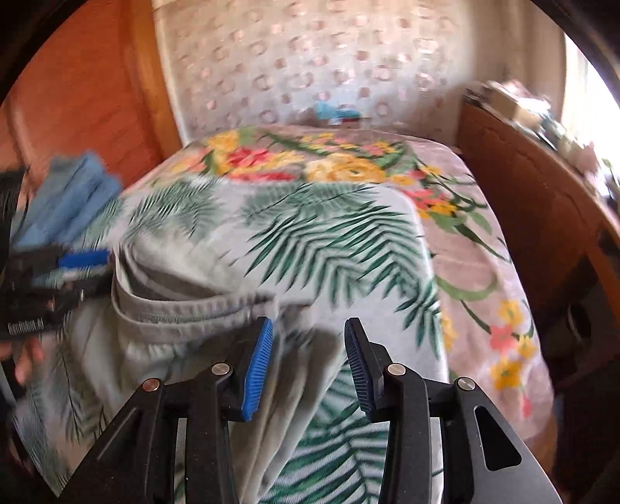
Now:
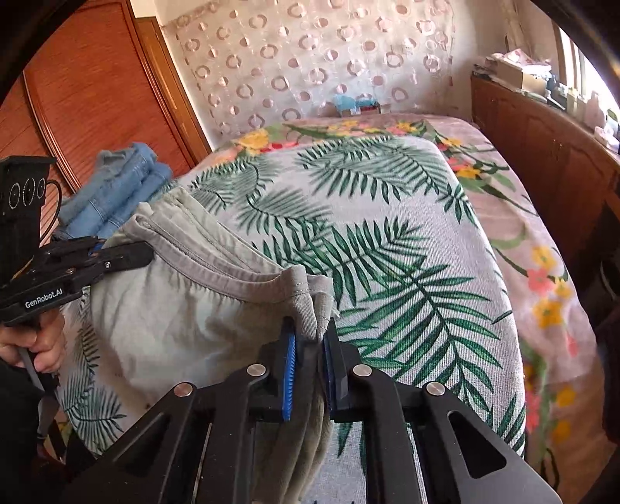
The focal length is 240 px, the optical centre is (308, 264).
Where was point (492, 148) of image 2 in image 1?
[473, 182]
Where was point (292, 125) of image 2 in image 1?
[266, 131]
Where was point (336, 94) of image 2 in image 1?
[318, 101]
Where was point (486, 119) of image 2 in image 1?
[470, 147]
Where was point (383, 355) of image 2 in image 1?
[294, 499]
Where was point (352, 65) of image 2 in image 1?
[341, 73]
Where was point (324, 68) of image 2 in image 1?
[311, 72]
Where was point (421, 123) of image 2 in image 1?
[401, 144]
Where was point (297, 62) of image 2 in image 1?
[284, 63]
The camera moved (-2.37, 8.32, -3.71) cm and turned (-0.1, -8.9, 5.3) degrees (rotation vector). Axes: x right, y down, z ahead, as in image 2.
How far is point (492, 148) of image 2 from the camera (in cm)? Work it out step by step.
Same point in image 1: (473, 182)
Lens distortion: too large to triangulate
Estimated depth ≈ 69.1 cm
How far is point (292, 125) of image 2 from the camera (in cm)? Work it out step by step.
Same point in image 1: (266, 131)
Lens distortion: too large to triangulate
Estimated depth ≈ 118.8 cm
